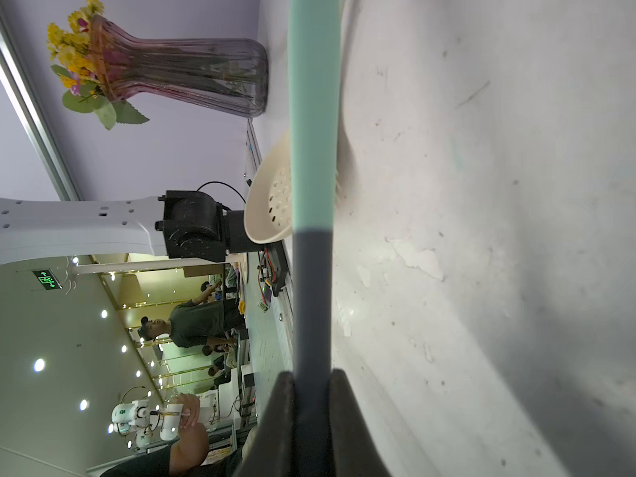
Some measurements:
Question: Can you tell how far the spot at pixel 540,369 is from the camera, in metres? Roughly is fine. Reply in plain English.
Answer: The spot at pixel 540,369 appears at a camera distance of 0.08 m.

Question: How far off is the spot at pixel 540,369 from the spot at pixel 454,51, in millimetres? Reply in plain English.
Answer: The segment joining the spot at pixel 454,51 and the spot at pixel 540,369 has a length of 102 mm.

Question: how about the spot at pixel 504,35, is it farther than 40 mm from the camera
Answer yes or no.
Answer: Yes.

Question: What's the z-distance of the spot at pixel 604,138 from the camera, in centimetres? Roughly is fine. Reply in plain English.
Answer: The depth of the spot at pixel 604,138 is 6 cm.

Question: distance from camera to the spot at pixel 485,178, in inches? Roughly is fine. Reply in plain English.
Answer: Relative to the camera, the spot at pixel 485,178 sits at a depth of 4 in.

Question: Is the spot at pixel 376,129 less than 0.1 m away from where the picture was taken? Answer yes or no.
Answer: No.

